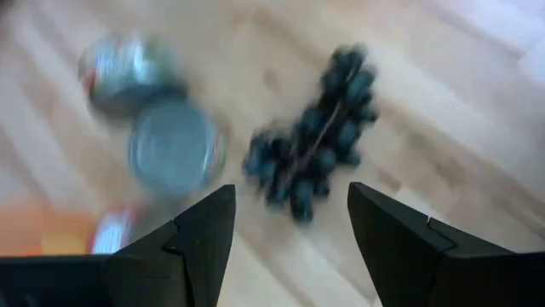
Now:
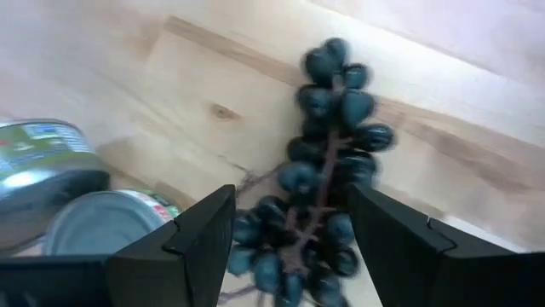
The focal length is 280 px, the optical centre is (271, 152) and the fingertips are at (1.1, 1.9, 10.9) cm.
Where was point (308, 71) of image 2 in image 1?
[335, 62]
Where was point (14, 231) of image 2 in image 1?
[117, 108]
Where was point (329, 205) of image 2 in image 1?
[323, 144]
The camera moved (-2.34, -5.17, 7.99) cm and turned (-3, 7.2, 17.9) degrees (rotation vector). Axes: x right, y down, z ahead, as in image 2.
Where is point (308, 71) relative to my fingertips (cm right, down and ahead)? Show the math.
In image 1: (335, 62)
Lens distortion: small
Without the rotation = (335, 62) rotated by (3, -7.2, -17.9) degrees = (267, 37)
Shift in x = 267 - 308 = -41 px
Pixels from centre = 267 - 271 = -4 px
Depth = (focal length × move right - pixels from centre × move ahead) / shift = (280 × (-2.34) - (-4) × 7.99) / (-41) = (-655.2 - (-31.96)) / (-41) = -623.24 / (-41) = 15.2 cm
Right of the camera = (x - centre x) × depth / focal length = (308 - 271) × 15.2 / 280 = 2.0 cm
Down from the camera = (y - centre y) × depth / focal length = (71 - 152) × 15.2 / 280 = -4.4 cm
From the fingertips = (right, down, depth) - fingertips = (2.0, -4.4, 15.2) - (1.1, 1.9, 10.9) = (0.9, -6.3, 4.3) cm
Between the fingers? no
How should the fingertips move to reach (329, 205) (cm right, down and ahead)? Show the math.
In image 1: (323, 144)
Lens distortion: small
Without the rotation = (323, 144) rotated by (3, -7.2, -17.9) degrees = (281, 120)
Shift in y = 120 - 205 = -85 px
Pixels from centre = 120 - 152 = -32 px
Depth = (focal length × move down - pixels from centre × move ahead) / shift = (280 × (-5.17) - (-32) × 7.99) / (-85) = (-1447.6 - (-255.68)) / (-85) = -1191.92 / (-85) = 14.0 cm
Right of the camera = (x - centre x) × depth / focal length = (329 - 271) × 14.0 / 280 = 2.9 cm
Down from the camera = (y - centre y) × depth / focal length = (205 - 152) × 14.0 / 280 = 2.6 cm
From the fingertips = (right, down, depth) - fingertips = (2.9, 2.6, 14.0) - (1.1, 1.9, 10.9) = (1.8, 0.7, 3.1) cm
Between the fingers? no
